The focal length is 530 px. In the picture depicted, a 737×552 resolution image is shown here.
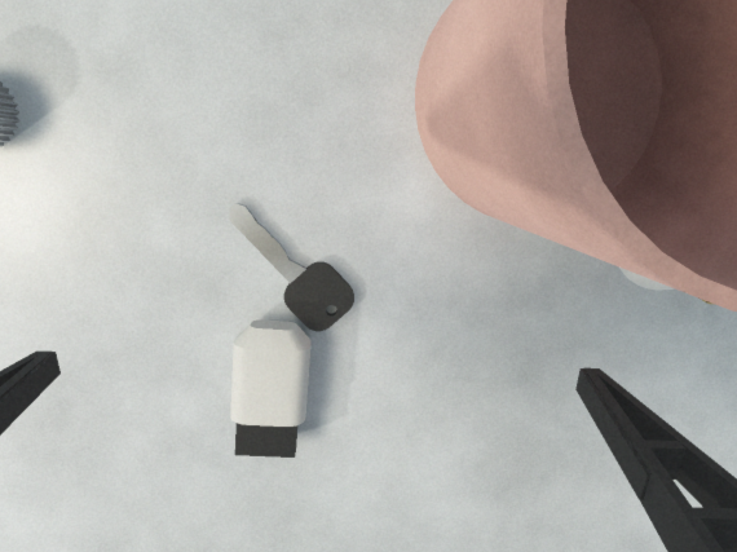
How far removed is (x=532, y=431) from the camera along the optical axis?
0.206 metres

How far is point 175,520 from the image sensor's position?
20.5cm

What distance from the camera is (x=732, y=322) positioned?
0.201m

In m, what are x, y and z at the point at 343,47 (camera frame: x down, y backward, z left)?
(-0.074, -0.171, 0.008)

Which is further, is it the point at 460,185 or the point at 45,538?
the point at 45,538

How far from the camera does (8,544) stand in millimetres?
203

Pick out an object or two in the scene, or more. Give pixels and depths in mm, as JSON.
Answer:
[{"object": "plug", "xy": [269, 388], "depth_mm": 178}, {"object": "key", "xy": [301, 279], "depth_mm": 184}, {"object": "mug", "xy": [643, 107], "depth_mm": 177}]

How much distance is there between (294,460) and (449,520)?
0.067 metres

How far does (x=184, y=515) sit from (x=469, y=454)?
0.367ft

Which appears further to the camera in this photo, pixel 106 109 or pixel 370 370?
pixel 370 370

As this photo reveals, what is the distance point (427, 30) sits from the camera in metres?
0.171

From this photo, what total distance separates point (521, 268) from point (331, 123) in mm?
84

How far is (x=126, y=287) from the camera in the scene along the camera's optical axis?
0.184 meters

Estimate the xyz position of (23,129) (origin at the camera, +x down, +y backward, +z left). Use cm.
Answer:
(-4.7, -17.1, 11.0)

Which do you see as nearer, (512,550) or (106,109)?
(106,109)

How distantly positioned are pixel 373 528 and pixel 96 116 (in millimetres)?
180

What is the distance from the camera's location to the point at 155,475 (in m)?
0.200

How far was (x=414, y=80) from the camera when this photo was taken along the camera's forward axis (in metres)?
0.174
